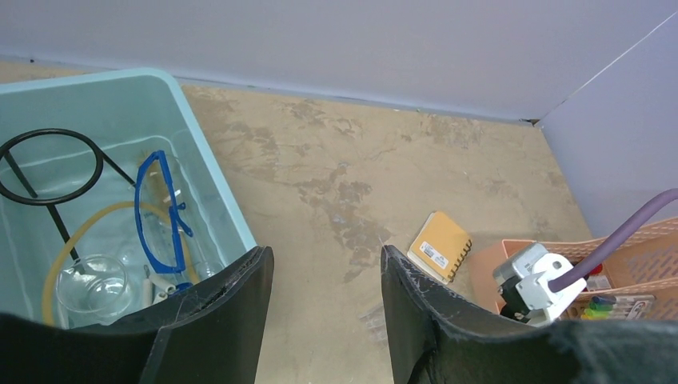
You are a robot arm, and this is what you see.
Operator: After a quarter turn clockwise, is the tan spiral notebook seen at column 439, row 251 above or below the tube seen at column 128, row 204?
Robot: Below
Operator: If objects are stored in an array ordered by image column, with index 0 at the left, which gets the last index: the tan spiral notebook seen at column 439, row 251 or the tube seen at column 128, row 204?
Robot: The tan spiral notebook
